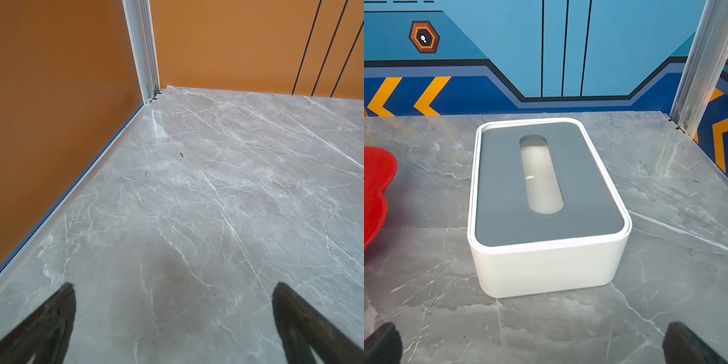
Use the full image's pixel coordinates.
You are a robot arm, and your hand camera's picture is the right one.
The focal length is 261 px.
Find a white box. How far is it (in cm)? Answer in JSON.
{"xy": [547, 203], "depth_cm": 21.9}
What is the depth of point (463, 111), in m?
0.488
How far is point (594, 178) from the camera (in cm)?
23.8
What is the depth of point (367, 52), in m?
0.421
